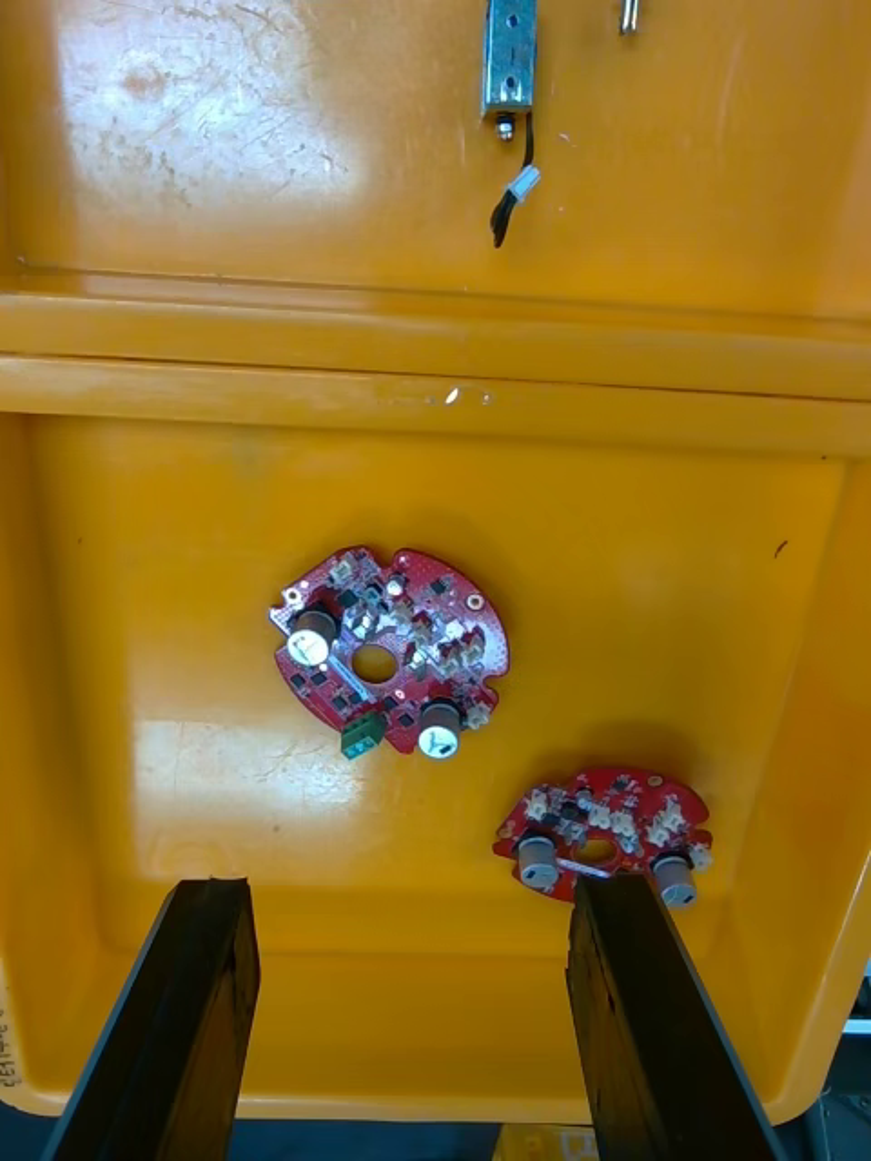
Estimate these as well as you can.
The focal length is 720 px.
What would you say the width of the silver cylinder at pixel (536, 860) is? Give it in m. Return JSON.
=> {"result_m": 0.015}
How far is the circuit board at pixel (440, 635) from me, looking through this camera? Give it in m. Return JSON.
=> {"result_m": 0.271}
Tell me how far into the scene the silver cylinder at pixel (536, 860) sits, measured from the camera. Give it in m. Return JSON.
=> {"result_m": 0.305}
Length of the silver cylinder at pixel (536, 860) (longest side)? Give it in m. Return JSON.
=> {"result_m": 0.022}
